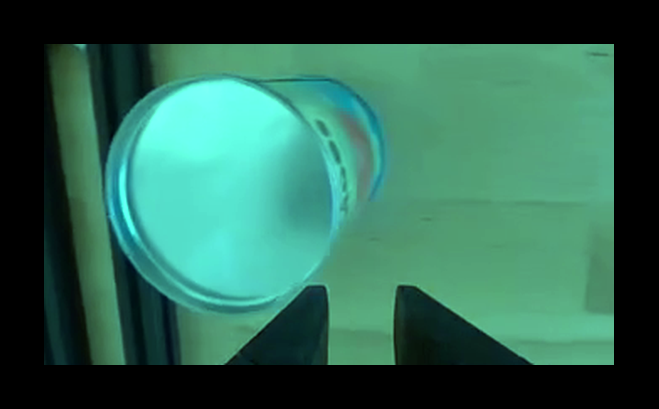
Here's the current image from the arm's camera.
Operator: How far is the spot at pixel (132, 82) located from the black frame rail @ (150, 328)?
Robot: Around 11.9cm
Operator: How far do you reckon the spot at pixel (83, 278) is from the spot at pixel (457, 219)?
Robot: Around 19.1cm
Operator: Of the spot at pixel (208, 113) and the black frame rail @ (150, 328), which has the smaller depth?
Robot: The spot at pixel (208, 113)
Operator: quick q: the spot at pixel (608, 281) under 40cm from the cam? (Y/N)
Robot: Y
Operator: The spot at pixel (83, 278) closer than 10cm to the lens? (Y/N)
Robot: N
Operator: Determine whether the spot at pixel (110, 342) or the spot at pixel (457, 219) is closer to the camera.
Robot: The spot at pixel (457, 219)
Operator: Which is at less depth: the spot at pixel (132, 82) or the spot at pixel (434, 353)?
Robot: The spot at pixel (434, 353)
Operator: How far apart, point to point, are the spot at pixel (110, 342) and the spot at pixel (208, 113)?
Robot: Around 19.1cm
